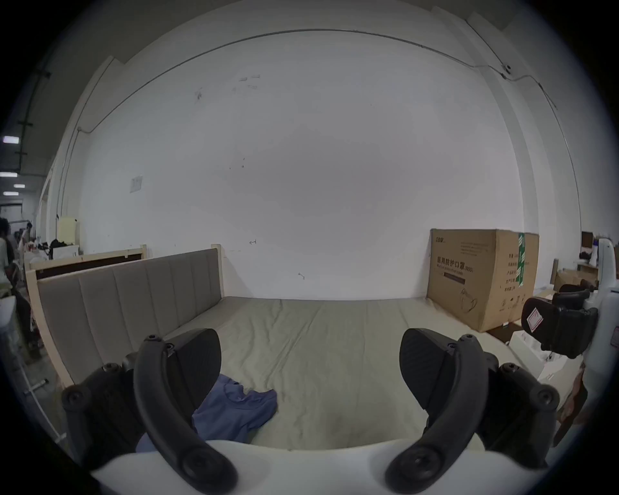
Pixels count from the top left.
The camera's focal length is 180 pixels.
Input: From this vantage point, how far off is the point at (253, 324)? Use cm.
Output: 83.5
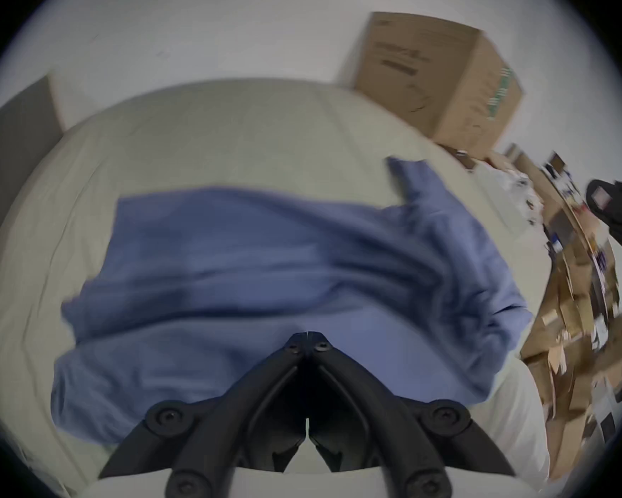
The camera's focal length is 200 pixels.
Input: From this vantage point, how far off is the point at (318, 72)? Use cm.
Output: 75.1
